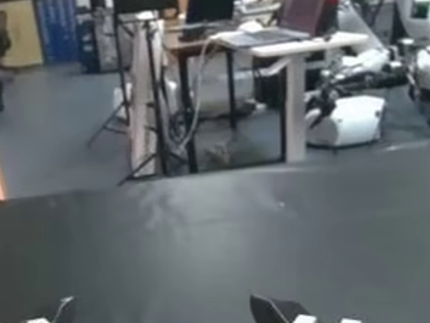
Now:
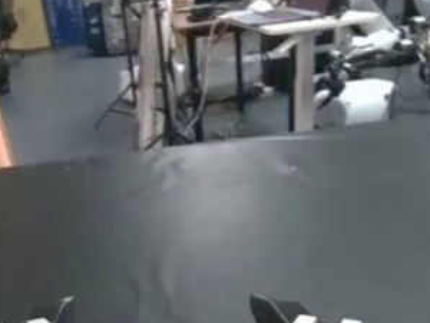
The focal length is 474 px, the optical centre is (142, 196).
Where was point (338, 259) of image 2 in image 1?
[328, 307]
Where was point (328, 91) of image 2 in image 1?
[320, 110]
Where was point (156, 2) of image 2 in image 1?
[148, 22]
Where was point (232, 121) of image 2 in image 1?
[225, 138]
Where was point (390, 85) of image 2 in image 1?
[381, 102]
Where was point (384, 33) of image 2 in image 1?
[374, 53]
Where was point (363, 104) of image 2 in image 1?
[354, 120]
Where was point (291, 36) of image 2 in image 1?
[281, 58]
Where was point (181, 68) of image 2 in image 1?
[173, 86]
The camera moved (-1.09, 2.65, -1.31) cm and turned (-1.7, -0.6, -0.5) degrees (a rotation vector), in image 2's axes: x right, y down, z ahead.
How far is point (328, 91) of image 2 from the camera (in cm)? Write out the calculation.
Match in image 1: (320, 110)
Lens distortion: small
With the camera's turn undone = (320, 110) rotated by (1.7, 0.6, 0.5) degrees = (328, 97)
Disparity in y = 97 − 91 = 6 px, too small to triangulate
Depth by eye ≈ 184.0 cm
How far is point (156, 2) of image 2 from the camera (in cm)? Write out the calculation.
Match in image 1: (148, 22)
Lens distortion: small
With the camera's turn undone = (148, 22) rotated by (1.7, 0.6, 0.5) degrees = (155, 6)
Disparity in y = 6 − 2 = 4 px, too small to triangulate
Depth by eye ≈ 220.0 cm
